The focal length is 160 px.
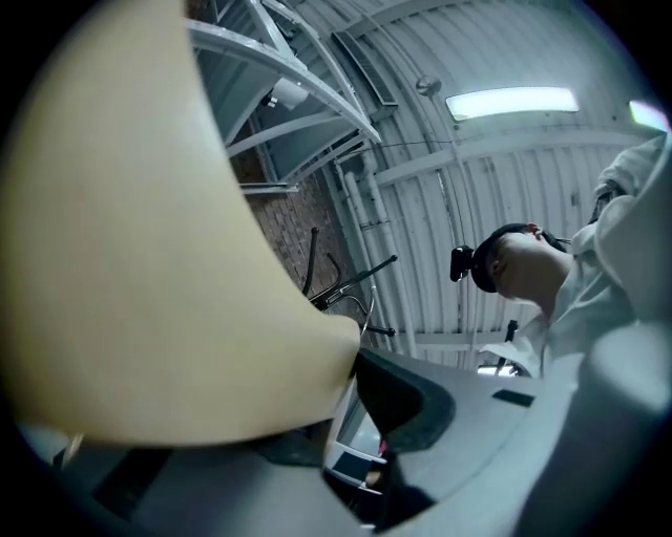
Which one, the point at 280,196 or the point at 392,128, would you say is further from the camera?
the point at 392,128

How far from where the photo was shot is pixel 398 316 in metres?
1.73

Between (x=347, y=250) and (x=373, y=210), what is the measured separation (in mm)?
458

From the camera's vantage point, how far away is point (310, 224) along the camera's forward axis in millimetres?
1162

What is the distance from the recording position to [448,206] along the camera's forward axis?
1247 millimetres

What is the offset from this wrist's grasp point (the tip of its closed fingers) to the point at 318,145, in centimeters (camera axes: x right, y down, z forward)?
(-9.7, -65.7, 53.4)

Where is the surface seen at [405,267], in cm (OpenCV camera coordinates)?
(76.6, -2.5, 168.9)

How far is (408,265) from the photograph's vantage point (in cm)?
166.6

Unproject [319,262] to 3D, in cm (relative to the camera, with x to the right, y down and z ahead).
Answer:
(-13.3, -5.7, 119.5)

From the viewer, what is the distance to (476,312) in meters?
1.23

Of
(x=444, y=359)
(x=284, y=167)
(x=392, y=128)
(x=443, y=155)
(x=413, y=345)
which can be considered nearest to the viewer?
(x=284, y=167)

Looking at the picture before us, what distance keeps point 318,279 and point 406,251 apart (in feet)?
3.39

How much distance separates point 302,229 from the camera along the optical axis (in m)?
1.10

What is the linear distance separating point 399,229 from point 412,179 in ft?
1.68

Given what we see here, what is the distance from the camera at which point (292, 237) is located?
1.01m

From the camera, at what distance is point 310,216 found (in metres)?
1.17

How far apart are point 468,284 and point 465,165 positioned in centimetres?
116.1

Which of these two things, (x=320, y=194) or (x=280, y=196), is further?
(x=320, y=194)

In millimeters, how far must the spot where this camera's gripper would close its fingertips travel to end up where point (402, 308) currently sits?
1531

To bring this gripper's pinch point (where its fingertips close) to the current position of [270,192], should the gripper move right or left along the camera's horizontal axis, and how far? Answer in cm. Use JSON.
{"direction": "left", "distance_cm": 39.0}

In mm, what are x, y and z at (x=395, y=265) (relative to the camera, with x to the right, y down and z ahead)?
(511, -38, 1348)

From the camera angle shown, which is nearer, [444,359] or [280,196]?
[280,196]

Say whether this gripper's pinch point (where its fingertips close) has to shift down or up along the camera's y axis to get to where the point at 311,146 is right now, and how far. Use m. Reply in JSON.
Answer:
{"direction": "up", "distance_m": 0.671}

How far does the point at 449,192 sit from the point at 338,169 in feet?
3.39

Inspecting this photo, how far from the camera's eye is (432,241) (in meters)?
1.45

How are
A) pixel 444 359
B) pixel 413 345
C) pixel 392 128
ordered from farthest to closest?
1. pixel 444 359
2. pixel 413 345
3. pixel 392 128

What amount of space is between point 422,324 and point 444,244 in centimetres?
105.4
